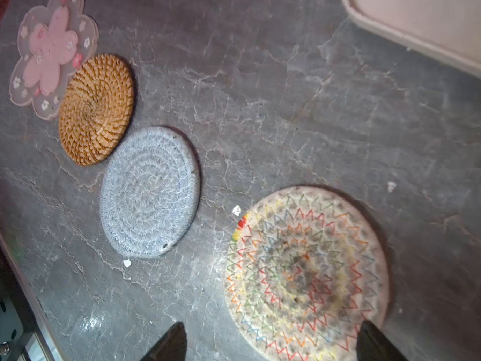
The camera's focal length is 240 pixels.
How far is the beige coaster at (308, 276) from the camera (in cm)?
15.1
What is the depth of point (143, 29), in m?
0.230
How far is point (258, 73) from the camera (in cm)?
17.9
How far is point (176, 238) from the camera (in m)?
0.186
